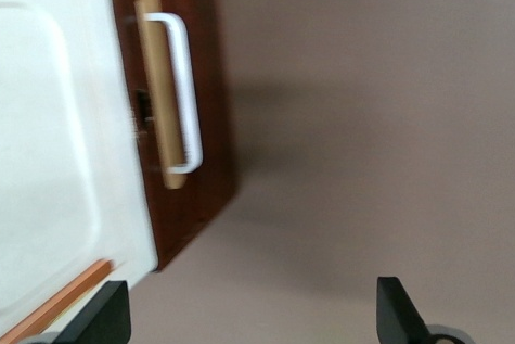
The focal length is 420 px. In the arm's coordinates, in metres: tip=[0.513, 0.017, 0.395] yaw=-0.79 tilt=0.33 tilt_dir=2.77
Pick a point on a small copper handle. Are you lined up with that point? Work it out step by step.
Small copper handle: at (50, 304)
Where the gripper would land: (365, 82)
Gap right in the picture ≈ -0.197 m
Gap up in the picture ≈ -0.123 m
Picture right, in the arm's axes = (cos(yaw), sin(yaw)) = (cos(-0.79), sin(-0.79)) = (0.704, -0.710)
Picture up, in the arm's axes = (-sin(yaw), cos(yaw)) = (0.710, 0.704)
Move = gap right * picture right + gap up * picture up = -0.197 * (0.704, -0.710) + (-0.123) * (0.710, 0.704) = (-0.226, 0.053) m
Target = tip + move = (0.513, 0.017) + (-0.226, 0.053) = (0.287, 0.070) m
Length of the move = sqrt((-0.226)^2 + 0.053^2) = 0.232 m
Lined up (within 0.02 m)? 0.232 >= 0.02, so no
